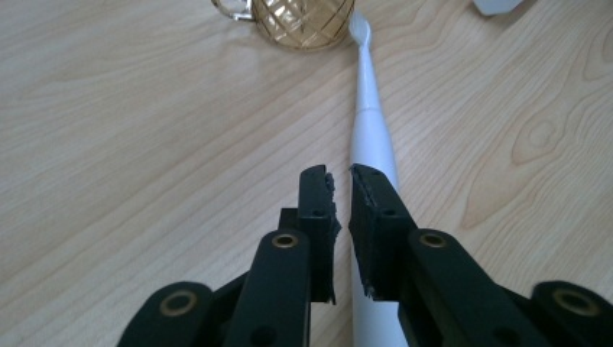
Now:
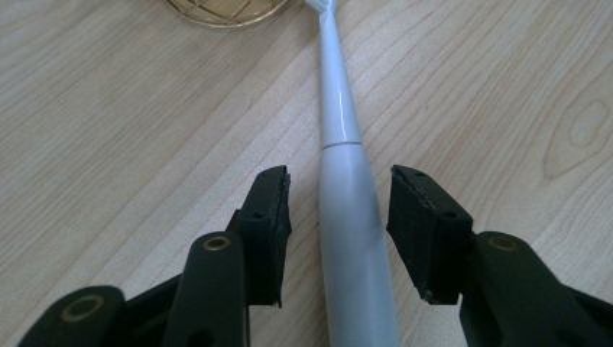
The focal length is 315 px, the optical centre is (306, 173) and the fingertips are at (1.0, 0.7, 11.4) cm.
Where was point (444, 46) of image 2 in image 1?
[439, 78]
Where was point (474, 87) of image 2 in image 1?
[460, 103]
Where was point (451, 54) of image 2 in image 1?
[444, 83]
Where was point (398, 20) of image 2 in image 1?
[408, 61]
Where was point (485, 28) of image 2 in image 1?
[466, 72]
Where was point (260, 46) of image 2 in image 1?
[317, 65]
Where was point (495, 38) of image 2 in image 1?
[473, 78]
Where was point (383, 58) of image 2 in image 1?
[398, 80]
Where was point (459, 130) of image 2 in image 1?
[449, 126]
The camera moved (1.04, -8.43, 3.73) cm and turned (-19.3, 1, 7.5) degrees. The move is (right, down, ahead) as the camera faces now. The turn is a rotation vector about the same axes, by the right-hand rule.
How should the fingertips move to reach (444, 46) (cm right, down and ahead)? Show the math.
Match in image 1: (439, 78)
Lens distortion: small
Corrected for the turn = (439, 78) rotated by (19.3, -1, -7.5) degrees = (434, -76)
Disparity in y = -76 - 46 = -122 px
Pixels from centre = -76 - 173 = -249 px
Depth = (focal length * move down - pixels from centre * move ahead) / disparity = (315 * (-8.43) - (-249) * 3.73) / (-122) = (-2655.45 - (-928.77)) / (-122) = -1726.68 / (-122) = 14.2 cm
Right of the camera = (x - centre x) * depth / focal length = (444 - 306) * 14.2 / 315 = 6.2 cm
Down from the camera = (y - centre y) * depth / focal length = (46 - 173) * 14.2 / 315 = -5.7 cm
Offset = (right, down, depth) - fingertips = (6.2, -5.7, 14.2) - (1.0, 0.7, 11.4) = (5.2, -6.4, 2.8) cm
If I closed now, would that point be between the fingertips? no
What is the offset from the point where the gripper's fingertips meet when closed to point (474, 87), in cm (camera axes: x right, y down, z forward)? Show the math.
Match in image 1: (460, 103)
Lens distortion: small
Corrected for the turn = (460, 103) rotated by (19.3, -1, -7.5) degrees = (458, -45)
Disparity in y = -45 - 87 = -132 px
Pixels from centre = -45 - 173 = -218 px
Depth = (focal length * move down - pixels from centre * move ahead) / disparity = (315 * (-8.43) - (-218) * 3.73) / (-132) = (-2655.45 - (-813.14)) / (-132) = -1842.31 / (-132) = 14.0 cm
Right of the camera = (x - centre x) * depth / focal length = (474 - 306) * 14.0 / 315 = 7.5 cm
Down from the camera = (y - centre y) * depth / focal length = (87 - 173) * 14.0 / 315 = -3.8 cm
Offset = (right, down, depth) - fingertips = (7.5, -3.8, 14.0) - (1.0, 0.7, 11.4) = (6.5, -4.5, 2.6) cm
If I closed now, would that point be between the fingertips? no
